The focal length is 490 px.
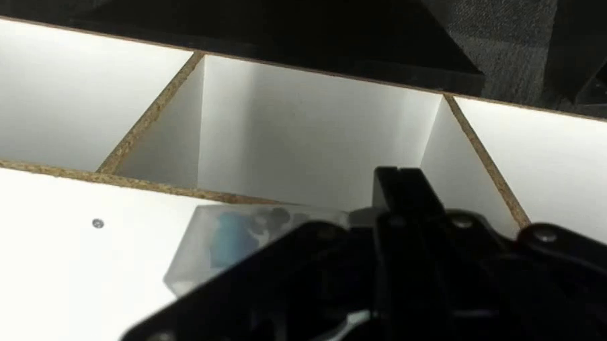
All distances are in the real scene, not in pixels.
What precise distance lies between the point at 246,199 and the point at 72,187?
4.46 inches

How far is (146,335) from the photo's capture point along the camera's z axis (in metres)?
0.087

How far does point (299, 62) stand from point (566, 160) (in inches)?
14.49

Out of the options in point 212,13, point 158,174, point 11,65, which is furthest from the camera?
point 212,13

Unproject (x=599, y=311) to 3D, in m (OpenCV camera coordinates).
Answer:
(0.065, 0.031, 0.108)

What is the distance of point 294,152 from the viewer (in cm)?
64.8

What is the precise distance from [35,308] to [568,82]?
0.997 m

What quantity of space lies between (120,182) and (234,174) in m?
0.345

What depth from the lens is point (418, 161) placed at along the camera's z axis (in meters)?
0.644

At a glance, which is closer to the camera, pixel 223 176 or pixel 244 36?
pixel 244 36

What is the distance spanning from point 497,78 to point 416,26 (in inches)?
15.91

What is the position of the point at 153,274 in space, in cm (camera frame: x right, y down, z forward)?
(-10.8, 7.6, 35.7)

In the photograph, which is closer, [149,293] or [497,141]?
[149,293]

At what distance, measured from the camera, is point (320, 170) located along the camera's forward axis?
2.165 feet

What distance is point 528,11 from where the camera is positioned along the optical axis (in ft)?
3.390

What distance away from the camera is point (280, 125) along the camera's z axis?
2.061 ft

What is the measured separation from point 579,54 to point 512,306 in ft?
3.329

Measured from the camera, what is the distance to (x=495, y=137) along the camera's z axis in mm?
626

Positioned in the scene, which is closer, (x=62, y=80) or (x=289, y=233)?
(x=289, y=233)

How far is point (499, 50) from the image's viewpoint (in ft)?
3.538

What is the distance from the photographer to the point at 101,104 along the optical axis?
0.624 m

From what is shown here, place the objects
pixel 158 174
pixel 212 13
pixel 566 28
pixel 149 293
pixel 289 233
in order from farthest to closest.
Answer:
1. pixel 566 28
2. pixel 212 13
3. pixel 158 174
4. pixel 149 293
5. pixel 289 233

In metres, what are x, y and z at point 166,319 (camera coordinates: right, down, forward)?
(-0.025, 0.027, 0.091)
